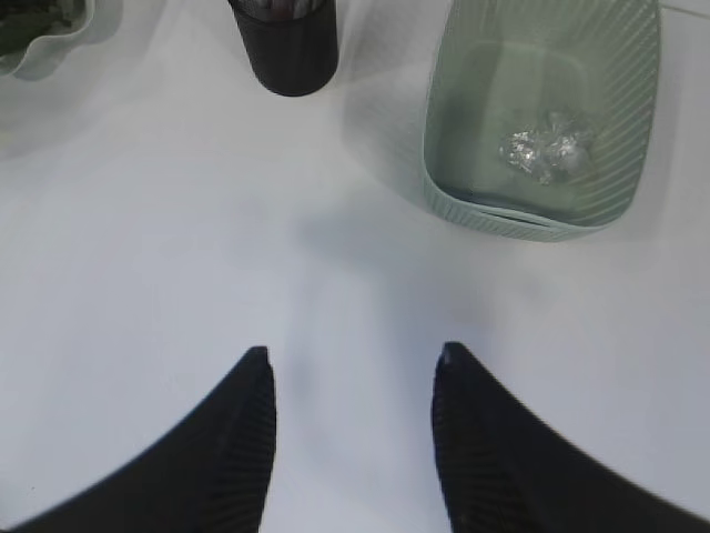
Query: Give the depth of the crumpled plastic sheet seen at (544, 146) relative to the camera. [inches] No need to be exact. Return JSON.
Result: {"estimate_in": 18}
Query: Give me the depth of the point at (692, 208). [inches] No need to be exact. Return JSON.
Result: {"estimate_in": 18}
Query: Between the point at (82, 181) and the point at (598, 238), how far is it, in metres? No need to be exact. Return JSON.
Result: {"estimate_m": 0.44}
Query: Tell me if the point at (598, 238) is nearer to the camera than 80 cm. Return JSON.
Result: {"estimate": true}
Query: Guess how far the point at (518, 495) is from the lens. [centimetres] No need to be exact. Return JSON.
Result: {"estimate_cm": 7}
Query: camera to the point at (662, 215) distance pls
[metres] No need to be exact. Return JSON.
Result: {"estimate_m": 0.46}
